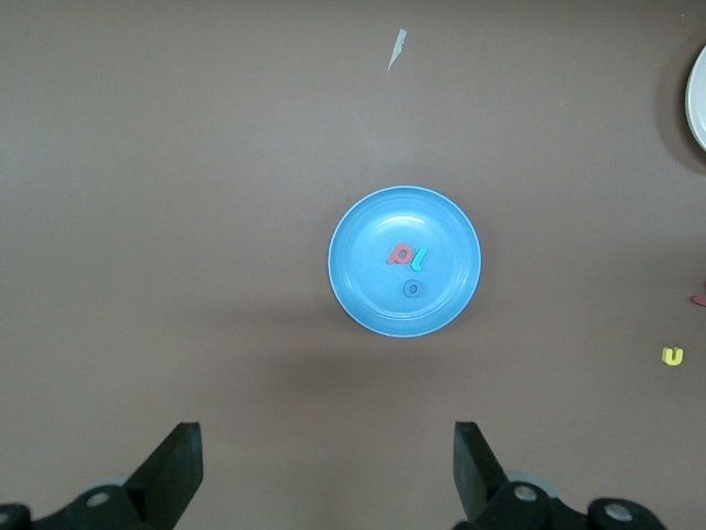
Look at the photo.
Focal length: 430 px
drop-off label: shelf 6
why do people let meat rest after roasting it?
resting lets the juices settle back into the meat so fewer run out when you cut it.

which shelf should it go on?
it should go on shelf 6.

Estimate, in the real 3D scene, the distance from point (x=521, y=455) to the blue plate at (x=364, y=297). Report lengths in cm. Return JSON.
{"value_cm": 32.5}

how far away is the blue plate at (x=364, y=297) from the camera in this shot
Report lengths in cm. Return JSON.
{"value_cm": 57.4}

What's the length of the vector from point (x=299, y=390) to point (x=150, y=154) (cm)? Return JSON.
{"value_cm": 37.6}

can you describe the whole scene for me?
a round blue plate sits near the middle of a plain brownish-grey surface, with three small letter-shaped pieces on it in red, teal and blue. off to the right there's a yellow u-shaped piece, a bit of something reddish and the edge of a white round dish, and a thin pale scrap lies near the top. two black gripper fingers poke in from the bottom.

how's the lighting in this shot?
it's soft and a bit dim, with gentle shadows and a small shine on the glossy surface in the middle.

For the log: distance between point (x=95, y=235) and the teal hook at (x=418, y=258) (cm)? Return JSON.
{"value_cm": 43.5}

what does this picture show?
it shows a gripper's view looking down at a blue plate holding a few small colourful letter shapes, with a few other things scattered around.

